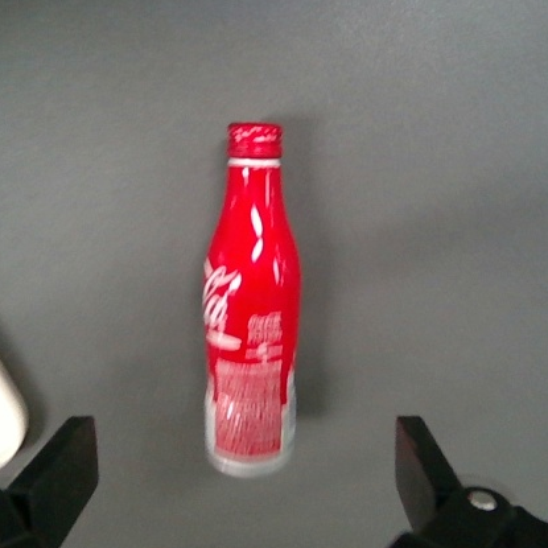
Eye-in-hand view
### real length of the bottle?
Approximately 0.179m.

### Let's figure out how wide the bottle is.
0.048m

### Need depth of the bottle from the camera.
Depth: 0.243m.

